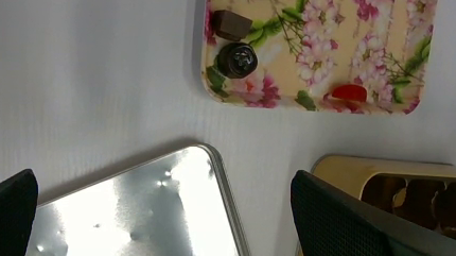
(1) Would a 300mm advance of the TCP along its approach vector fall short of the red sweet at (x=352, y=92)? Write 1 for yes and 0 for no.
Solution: 0
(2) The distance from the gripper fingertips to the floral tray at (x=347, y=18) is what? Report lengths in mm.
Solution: 267
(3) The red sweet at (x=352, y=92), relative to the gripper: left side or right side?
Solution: right
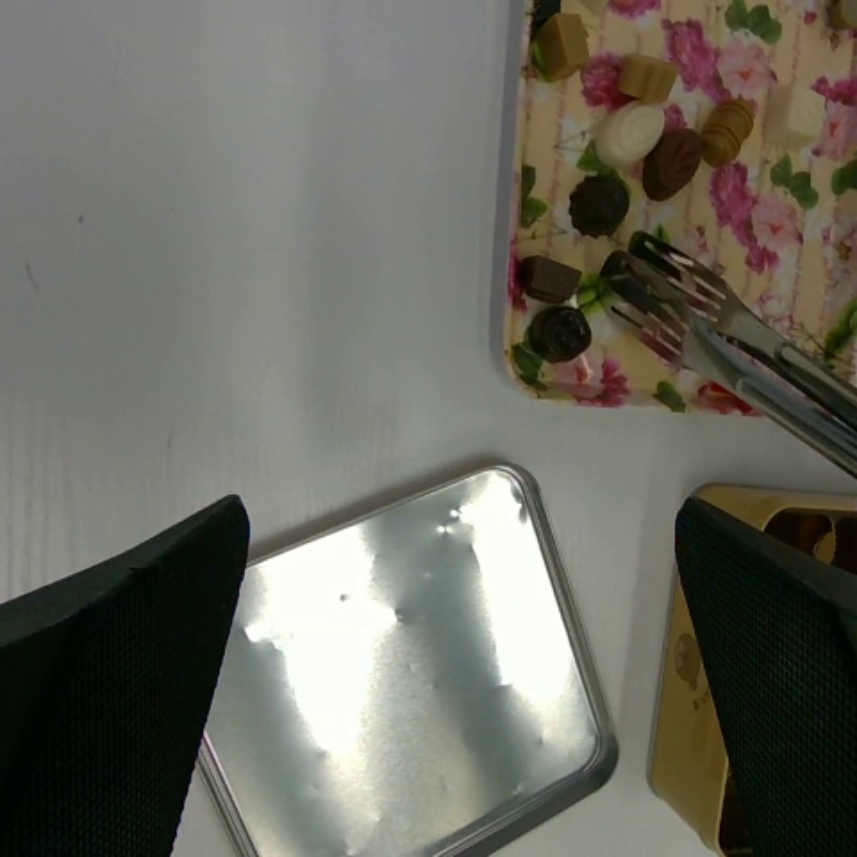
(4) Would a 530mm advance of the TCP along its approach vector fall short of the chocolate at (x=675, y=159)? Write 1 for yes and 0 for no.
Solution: 0
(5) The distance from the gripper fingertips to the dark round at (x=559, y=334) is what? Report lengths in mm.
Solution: 195
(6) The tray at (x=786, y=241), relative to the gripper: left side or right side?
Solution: right
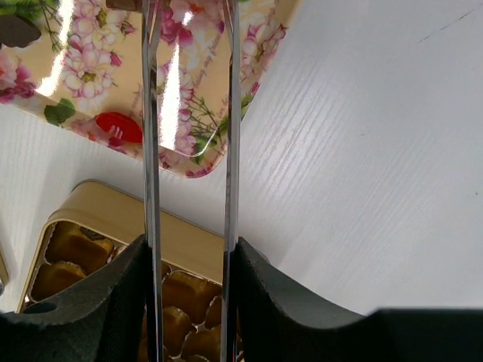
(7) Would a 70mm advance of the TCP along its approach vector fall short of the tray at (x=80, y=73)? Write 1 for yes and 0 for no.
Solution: 1
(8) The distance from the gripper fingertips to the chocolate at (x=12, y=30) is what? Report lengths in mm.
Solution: 179
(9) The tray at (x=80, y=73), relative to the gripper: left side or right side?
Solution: left
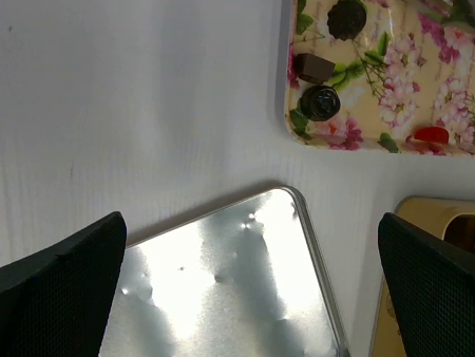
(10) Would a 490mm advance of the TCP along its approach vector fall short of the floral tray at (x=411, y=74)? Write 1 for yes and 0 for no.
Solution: 0
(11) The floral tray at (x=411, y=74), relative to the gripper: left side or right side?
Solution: right
